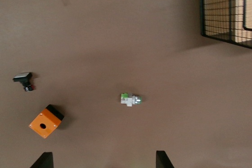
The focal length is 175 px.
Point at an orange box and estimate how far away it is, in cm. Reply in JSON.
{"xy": [46, 122], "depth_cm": 57.2}
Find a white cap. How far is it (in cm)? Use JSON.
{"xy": [128, 100], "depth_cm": 54.4}
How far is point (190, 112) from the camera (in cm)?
57.6
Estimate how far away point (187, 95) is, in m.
0.555
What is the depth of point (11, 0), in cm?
49.5
